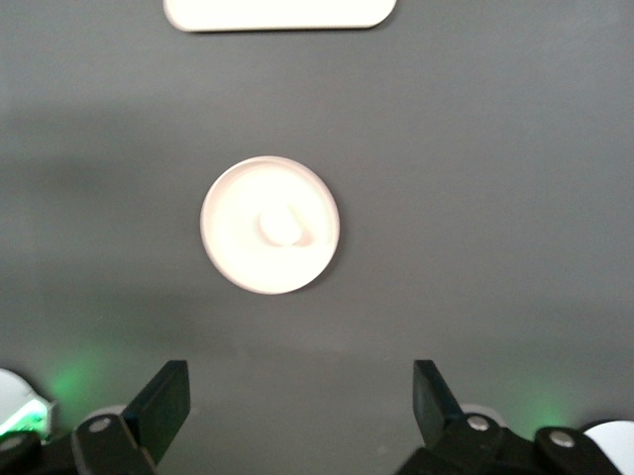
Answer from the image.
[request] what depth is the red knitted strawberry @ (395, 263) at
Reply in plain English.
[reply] I don't see any red knitted strawberry in this image.
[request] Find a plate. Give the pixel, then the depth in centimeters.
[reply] (269, 238), 53.8 centimeters
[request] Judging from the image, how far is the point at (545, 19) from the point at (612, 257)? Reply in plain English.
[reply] Between the point at (545, 19) and the point at (612, 257), the distance is 33.5 centimeters.
